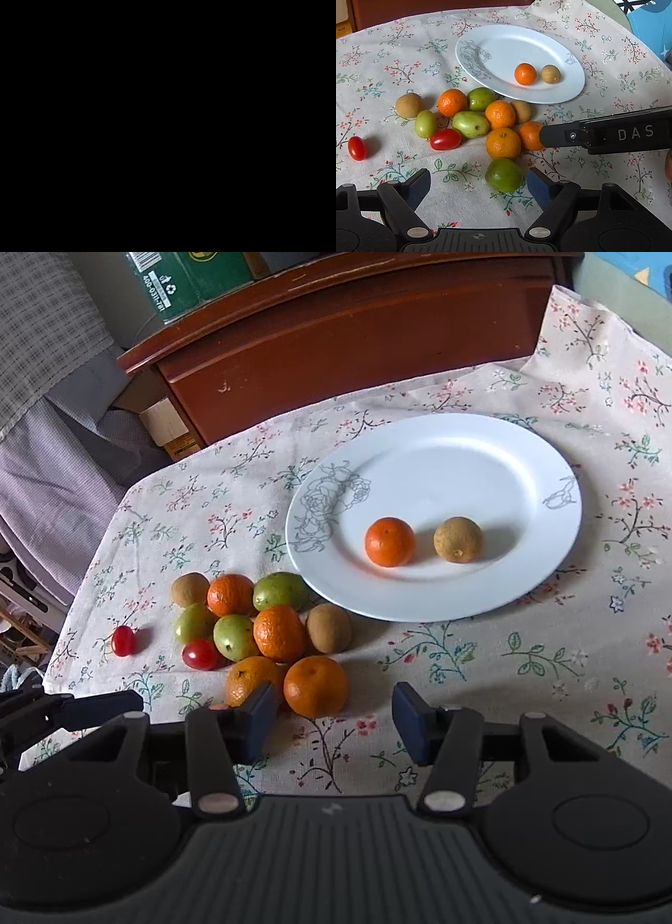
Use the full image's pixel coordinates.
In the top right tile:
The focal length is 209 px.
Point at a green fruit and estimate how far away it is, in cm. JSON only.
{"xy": [504, 174], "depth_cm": 16.9}
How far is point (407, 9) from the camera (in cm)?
34.1
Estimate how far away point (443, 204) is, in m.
0.168
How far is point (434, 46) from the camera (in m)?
0.314
